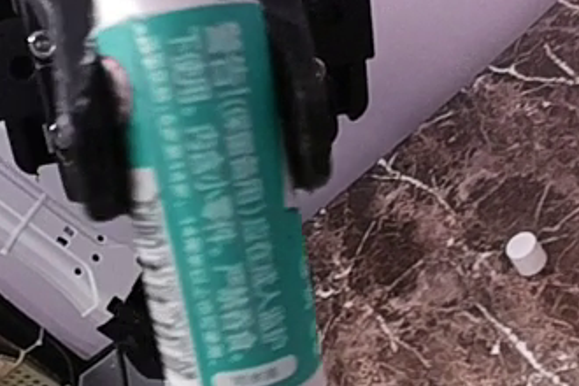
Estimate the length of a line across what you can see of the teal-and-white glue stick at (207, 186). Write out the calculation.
True size ≈ 1.9 cm
Edges: (136, 201), (284, 171)
Size in pixels = √((284 − 136)² + (201 − 171)²) = 151 px
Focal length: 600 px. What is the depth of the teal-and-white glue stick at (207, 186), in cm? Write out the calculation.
Depth = focal length × true size ÷ size in pixels = 600 × 1.9 ÷ 151 = 7.5 cm
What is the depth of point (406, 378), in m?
0.40
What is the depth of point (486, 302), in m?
0.39
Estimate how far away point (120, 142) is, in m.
0.08
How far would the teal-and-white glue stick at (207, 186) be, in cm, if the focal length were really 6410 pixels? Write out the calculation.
Depth = focal length × true size ÷ size in pixels = 6410 × 1.9 ÷ 151 = 80.7 cm
